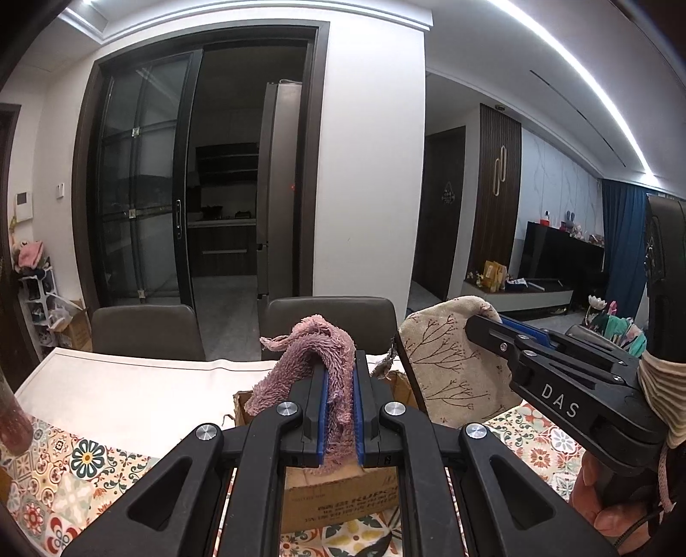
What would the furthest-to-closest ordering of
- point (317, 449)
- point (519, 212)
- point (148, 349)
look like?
point (519, 212) → point (148, 349) → point (317, 449)

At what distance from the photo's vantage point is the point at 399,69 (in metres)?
1.078

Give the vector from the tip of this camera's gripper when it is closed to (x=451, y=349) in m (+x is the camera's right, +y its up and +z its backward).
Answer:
(0.077, -0.005, -0.036)

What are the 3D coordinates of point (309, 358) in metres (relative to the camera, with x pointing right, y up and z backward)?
(-0.014, -0.031, -0.117)

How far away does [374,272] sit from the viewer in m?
1.493

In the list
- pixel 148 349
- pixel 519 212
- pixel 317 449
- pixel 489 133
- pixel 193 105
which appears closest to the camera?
pixel 317 449

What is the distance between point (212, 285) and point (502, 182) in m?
3.563

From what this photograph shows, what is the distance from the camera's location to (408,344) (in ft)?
0.559

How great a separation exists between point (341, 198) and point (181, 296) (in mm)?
1085

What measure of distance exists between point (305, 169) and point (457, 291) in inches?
86.67

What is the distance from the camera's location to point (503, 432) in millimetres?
392

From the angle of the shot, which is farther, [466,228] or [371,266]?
[466,228]

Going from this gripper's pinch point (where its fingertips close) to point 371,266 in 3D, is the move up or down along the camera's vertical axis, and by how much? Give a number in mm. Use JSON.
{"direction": "up", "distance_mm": 174}

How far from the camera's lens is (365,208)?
1353 mm

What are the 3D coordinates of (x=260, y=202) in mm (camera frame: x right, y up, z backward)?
(-477, 534, -1479)

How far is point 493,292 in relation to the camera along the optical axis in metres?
2.238

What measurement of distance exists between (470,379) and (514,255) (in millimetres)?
3172

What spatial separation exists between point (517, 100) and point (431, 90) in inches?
38.33

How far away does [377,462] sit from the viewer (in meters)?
0.065

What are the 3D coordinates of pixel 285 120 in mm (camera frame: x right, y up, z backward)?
(-315, 989, -1268)

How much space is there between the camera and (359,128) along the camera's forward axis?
118.8cm

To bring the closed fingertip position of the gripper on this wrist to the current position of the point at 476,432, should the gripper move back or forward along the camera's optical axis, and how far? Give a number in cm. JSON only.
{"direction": "back", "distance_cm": 6.9}

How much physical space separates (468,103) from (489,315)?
3020mm

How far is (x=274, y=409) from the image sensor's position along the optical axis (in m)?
0.077

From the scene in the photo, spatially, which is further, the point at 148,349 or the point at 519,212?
the point at 519,212

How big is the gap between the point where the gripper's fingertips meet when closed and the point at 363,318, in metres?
0.597
